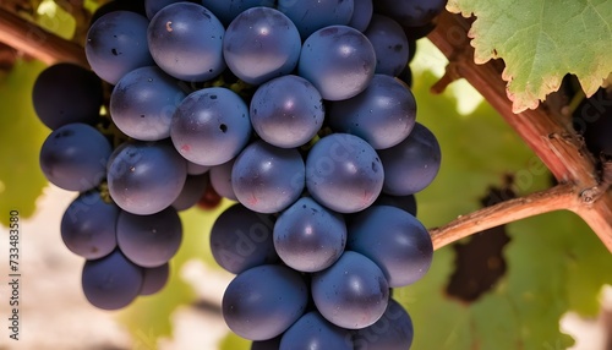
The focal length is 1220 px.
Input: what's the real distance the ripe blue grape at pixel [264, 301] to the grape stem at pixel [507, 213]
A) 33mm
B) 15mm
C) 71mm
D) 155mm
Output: C
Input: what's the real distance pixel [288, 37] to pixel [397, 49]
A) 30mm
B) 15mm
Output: A
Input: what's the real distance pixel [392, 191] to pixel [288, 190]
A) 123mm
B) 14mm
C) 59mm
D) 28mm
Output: D
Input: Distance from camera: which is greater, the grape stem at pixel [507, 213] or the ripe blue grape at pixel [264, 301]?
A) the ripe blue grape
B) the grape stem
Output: B
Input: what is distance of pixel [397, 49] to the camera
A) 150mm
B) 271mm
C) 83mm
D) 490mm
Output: B
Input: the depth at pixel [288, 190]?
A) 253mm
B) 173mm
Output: A
